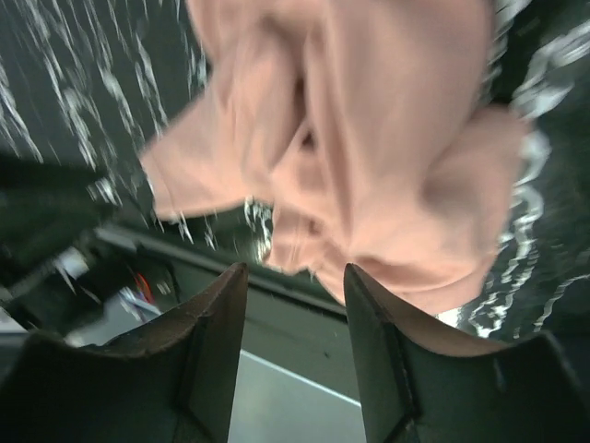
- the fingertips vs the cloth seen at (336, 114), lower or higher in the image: lower
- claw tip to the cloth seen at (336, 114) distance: 10.9 centimetres
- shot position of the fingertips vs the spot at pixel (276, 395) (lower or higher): higher
